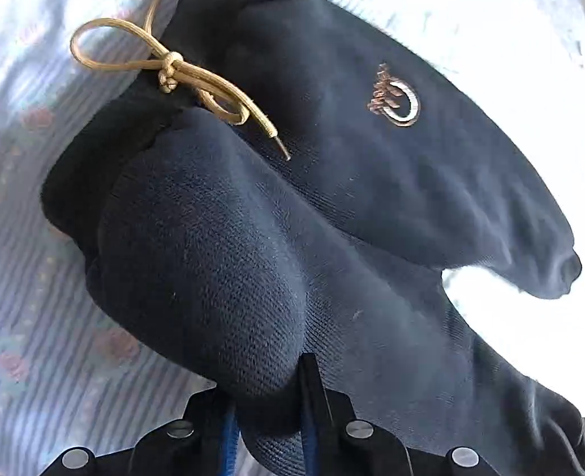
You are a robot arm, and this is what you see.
[request] At what distance from the camera does the surface at 315,106 appear?
1) 0.187 m 2) 0.328 m
[reply] 1
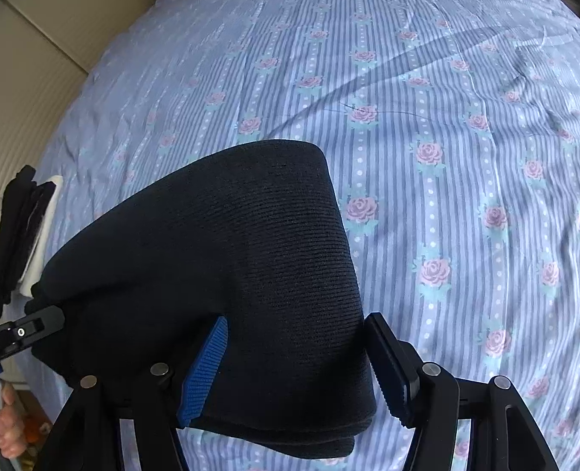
[request] At what distance from the camera does the surface at 185,158 appear?
1) 0.402 m 2) 0.237 m
[reply] 2
